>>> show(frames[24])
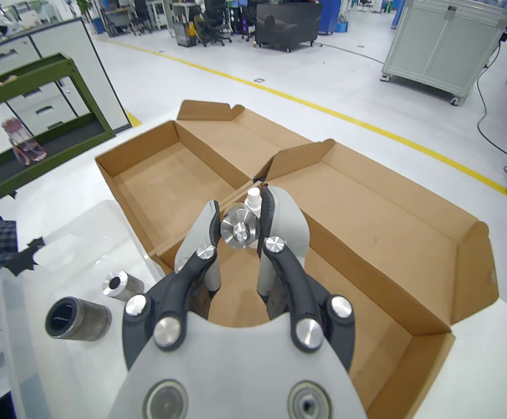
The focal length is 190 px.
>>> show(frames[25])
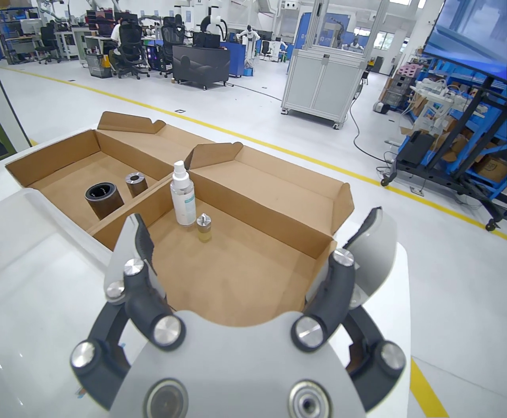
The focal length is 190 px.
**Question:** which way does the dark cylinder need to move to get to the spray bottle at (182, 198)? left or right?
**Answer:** right

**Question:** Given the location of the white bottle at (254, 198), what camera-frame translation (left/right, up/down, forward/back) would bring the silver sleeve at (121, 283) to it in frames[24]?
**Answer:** right 19.2 centimeters; up 12.4 centimeters; back 3.8 centimeters

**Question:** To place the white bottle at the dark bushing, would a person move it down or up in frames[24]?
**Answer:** down

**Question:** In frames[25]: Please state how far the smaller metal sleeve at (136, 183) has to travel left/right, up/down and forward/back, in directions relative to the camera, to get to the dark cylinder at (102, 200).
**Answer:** left 2.0 centimeters; down 3.5 centimeters; back 7.0 centimeters

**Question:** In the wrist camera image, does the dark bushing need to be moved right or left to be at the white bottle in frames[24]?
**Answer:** right

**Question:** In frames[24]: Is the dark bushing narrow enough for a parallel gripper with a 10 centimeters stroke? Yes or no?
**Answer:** yes

